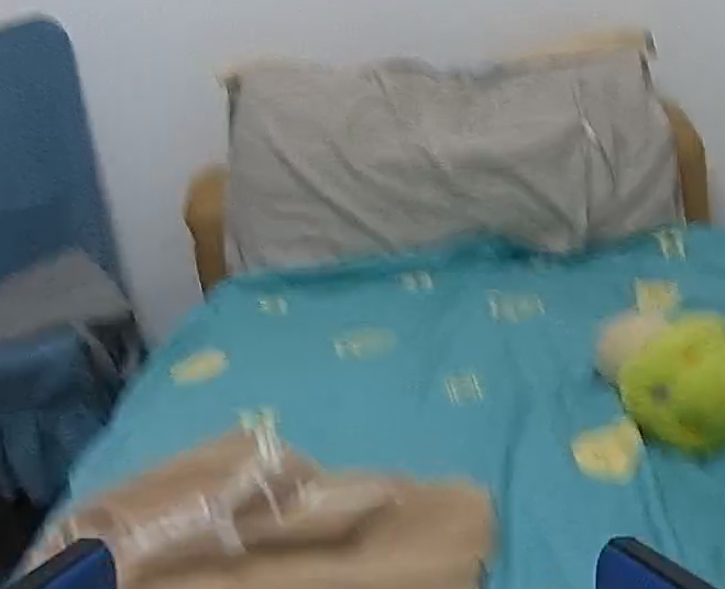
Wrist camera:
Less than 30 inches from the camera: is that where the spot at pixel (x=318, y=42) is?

nope

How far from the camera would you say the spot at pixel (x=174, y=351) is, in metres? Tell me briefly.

In camera coordinates, the spot at pixel (x=174, y=351) has a depth of 1.046 metres.

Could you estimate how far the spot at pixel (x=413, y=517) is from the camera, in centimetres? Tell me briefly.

Along the camera's viewing axis, the spot at pixel (x=413, y=517) is 52.8 centimetres out.

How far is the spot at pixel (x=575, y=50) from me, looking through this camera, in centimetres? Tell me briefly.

Relative to the camera, the spot at pixel (x=575, y=50) sits at a depth of 125.8 centimetres.

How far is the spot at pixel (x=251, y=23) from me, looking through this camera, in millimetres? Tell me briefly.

Seen from the camera, the spot at pixel (x=251, y=23) lies at a depth of 1365 millimetres.

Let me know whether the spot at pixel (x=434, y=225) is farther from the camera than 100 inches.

nope

